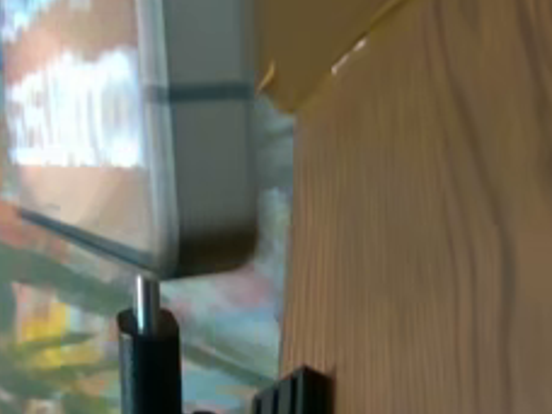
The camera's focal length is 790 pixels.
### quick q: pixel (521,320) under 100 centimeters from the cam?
yes

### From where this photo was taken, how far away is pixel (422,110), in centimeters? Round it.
Somewhere near 63 centimeters.

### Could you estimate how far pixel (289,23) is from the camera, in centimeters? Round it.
Around 78 centimeters.

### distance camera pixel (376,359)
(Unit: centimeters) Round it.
The camera is 52 centimeters from pixel (376,359).

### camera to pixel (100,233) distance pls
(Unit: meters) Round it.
Roughly 0.07 meters.

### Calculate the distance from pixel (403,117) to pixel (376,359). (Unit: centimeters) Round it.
The distance is about 21 centimeters.

